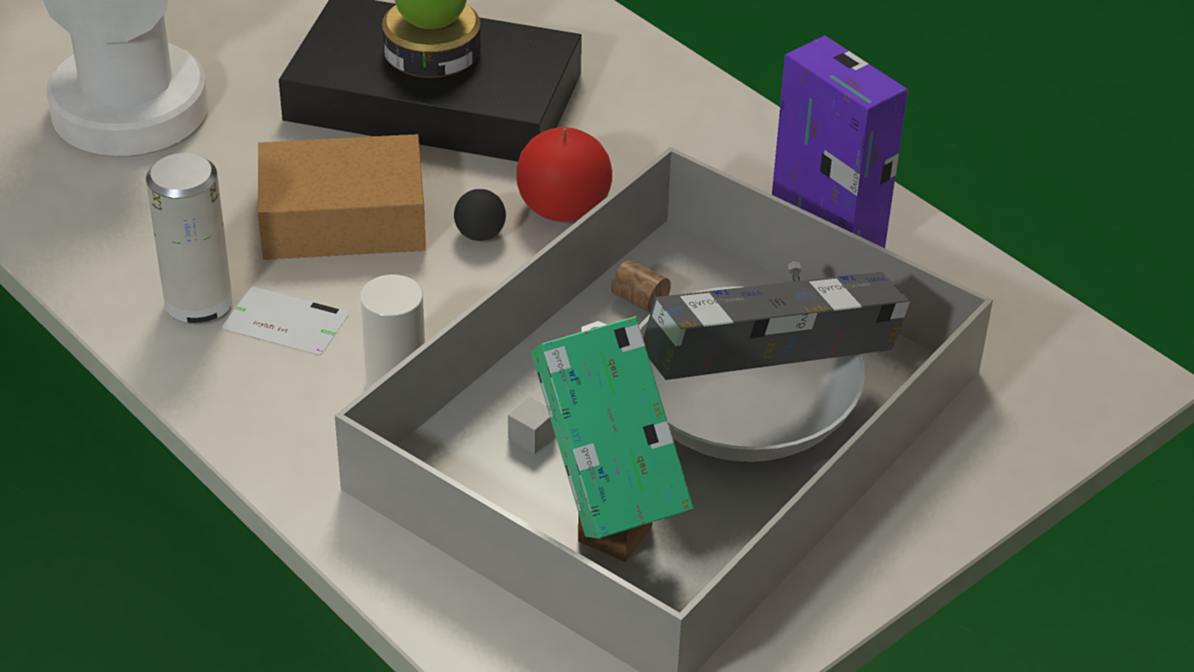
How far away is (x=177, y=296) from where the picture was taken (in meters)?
1.680

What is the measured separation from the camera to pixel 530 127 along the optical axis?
1836 millimetres

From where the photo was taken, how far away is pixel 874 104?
5.441 ft

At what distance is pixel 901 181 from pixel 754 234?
149.4cm

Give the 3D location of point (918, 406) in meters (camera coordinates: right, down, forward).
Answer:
(0.237, 0.052, 1.596)

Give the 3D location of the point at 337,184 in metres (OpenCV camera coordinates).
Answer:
(-0.210, -0.122, 1.757)

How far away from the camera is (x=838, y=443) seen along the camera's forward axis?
5.298ft

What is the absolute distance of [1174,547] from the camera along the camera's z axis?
2.670 metres

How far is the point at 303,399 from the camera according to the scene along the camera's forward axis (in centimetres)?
164.2

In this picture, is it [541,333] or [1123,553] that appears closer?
[541,333]

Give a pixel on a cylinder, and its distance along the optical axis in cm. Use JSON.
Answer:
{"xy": [390, 323], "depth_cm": 158.6}

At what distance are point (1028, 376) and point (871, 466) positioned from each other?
0.187m

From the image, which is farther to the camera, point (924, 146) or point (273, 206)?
point (924, 146)

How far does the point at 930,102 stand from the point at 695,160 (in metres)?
1.672

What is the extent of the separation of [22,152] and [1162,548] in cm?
149.6

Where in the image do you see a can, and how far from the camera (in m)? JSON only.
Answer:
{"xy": [189, 238], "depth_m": 1.639}

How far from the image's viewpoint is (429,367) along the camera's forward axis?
1593mm

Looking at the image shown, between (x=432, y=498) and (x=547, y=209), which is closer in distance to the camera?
(x=432, y=498)

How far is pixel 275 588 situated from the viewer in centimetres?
259.0
